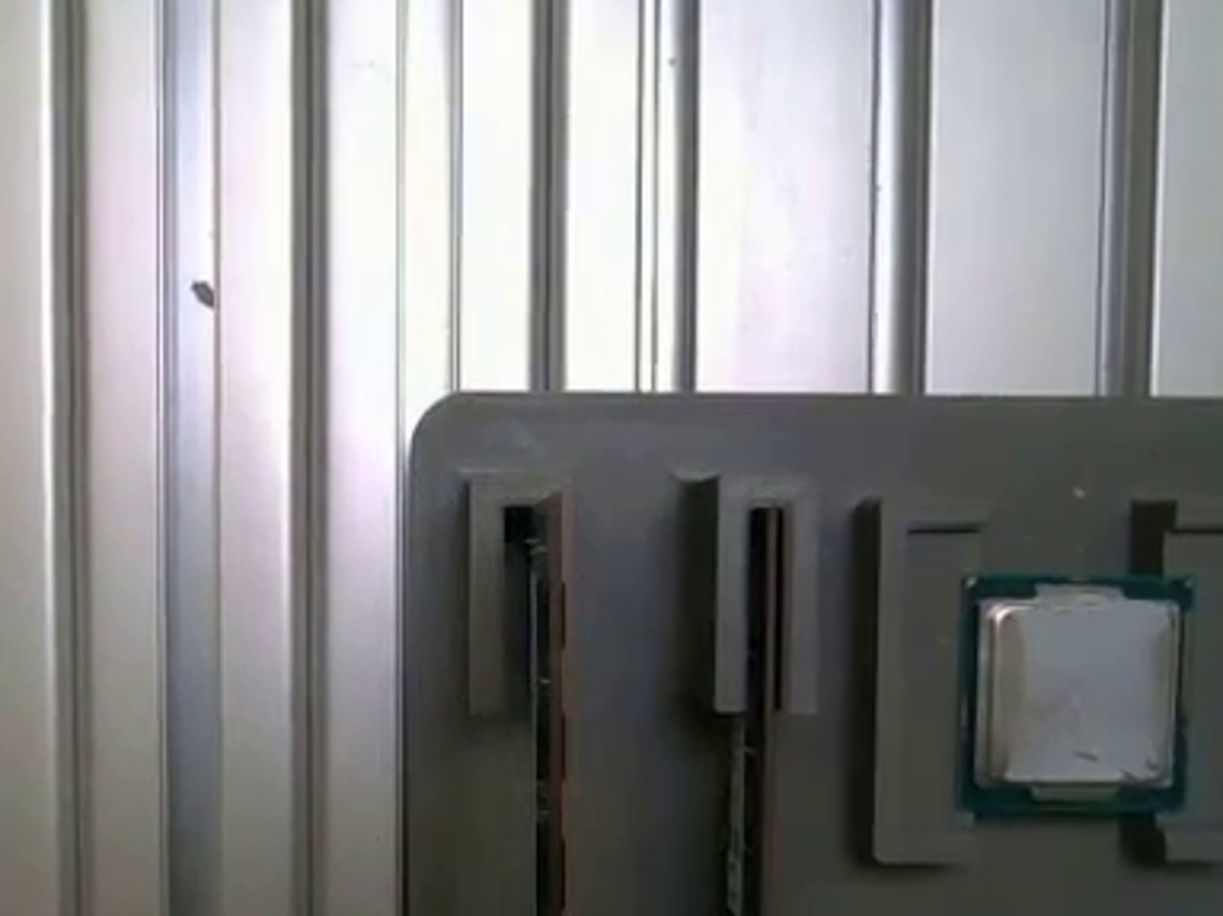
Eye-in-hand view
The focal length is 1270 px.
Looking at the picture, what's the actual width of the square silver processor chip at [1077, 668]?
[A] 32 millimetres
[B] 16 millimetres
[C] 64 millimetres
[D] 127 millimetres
A
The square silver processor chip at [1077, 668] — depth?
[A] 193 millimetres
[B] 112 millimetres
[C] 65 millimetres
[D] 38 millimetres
A
